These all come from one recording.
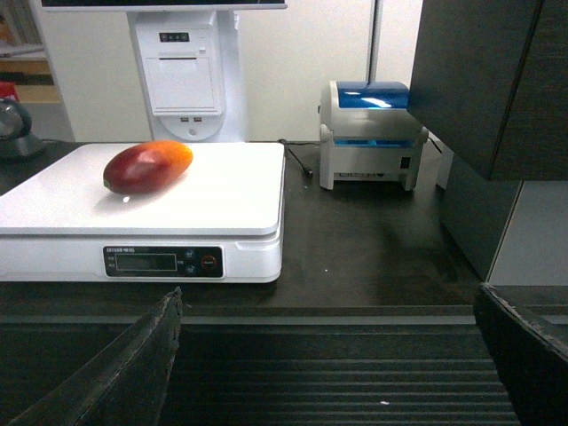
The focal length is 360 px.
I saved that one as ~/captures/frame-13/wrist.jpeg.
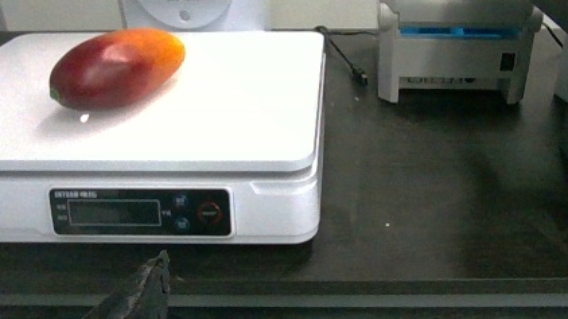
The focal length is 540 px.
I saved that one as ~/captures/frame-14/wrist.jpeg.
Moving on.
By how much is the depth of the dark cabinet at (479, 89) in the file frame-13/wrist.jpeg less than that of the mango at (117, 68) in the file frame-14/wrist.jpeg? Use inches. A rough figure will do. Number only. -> 4
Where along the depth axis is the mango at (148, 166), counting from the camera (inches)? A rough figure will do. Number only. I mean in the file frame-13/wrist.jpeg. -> 17
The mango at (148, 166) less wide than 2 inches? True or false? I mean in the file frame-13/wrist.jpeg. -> False.
